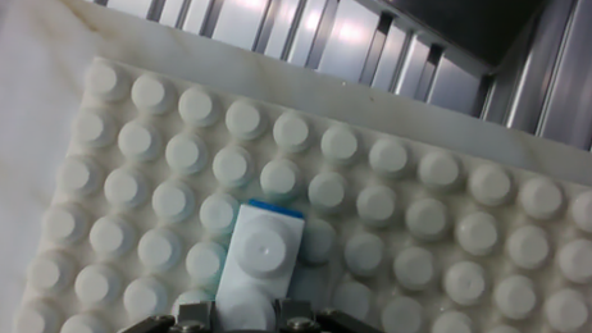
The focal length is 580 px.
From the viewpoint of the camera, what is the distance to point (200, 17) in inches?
16.18

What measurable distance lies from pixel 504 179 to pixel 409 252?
7.4cm

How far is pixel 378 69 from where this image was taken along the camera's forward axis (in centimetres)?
41.5

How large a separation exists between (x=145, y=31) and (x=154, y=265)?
16.6 cm

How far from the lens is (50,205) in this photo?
1.299 feet

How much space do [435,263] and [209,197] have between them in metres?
0.149

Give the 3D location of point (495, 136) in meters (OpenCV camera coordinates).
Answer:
(0.137, -0.021, 0.413)

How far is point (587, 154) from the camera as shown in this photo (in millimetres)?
415

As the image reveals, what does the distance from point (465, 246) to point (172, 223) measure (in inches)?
7.30

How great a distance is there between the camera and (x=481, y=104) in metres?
0.418

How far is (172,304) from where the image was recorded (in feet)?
1.198

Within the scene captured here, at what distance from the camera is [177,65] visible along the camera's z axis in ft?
1.328

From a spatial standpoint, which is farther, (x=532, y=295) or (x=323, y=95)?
(x=323, y=95)

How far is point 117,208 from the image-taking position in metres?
0.366

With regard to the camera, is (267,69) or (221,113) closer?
(221,113)

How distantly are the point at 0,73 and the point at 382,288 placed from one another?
303 mm

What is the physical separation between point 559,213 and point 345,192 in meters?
0.134

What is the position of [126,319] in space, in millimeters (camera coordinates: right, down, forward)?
(-107, 97, 363)

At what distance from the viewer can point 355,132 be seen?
1.219 ft

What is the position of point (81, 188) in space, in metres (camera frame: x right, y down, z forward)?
(-0.137, 0.014, 0.362)
